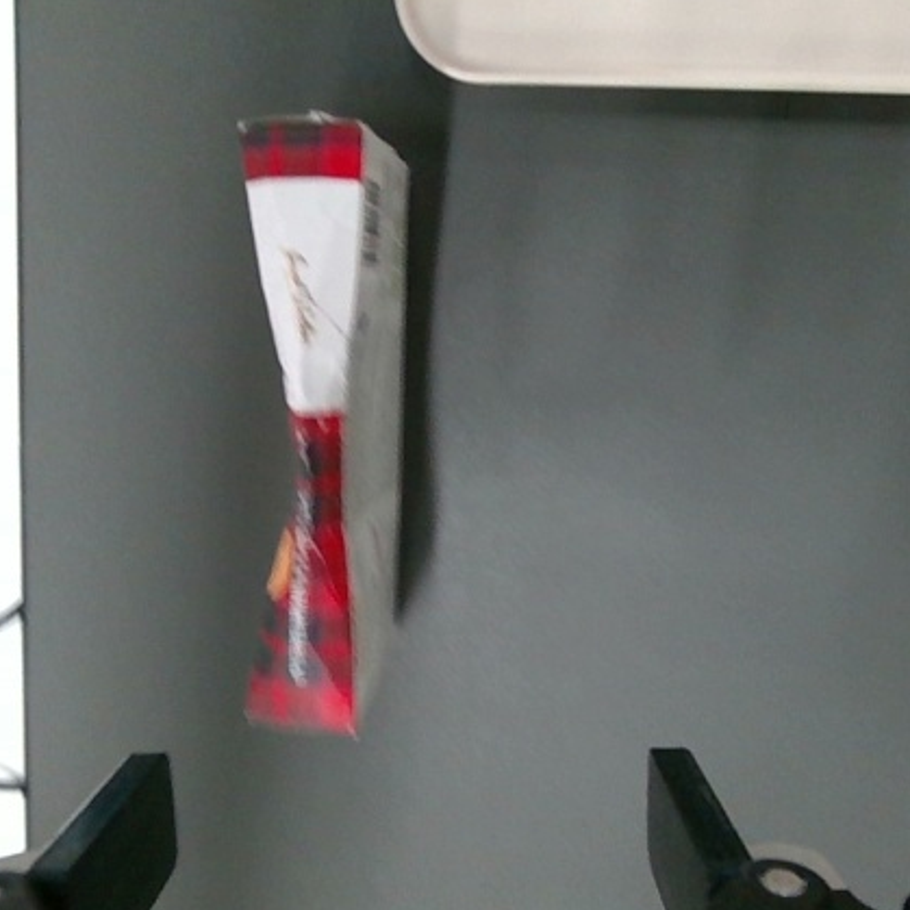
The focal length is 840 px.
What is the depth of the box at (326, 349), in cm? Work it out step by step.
Actual size ≈ 21.1 cm
Edge pixels: (324, 113), (331, 732)
Size in pixels = √((331 - 324)² + (732 - 113)²) = 619 px
Depth = focal length · actual size / size in pixels = 840 · 21.1 / 619 = 28.6 cm
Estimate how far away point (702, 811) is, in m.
0.123
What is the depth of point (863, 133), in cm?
32.9
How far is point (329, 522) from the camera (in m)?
0.287
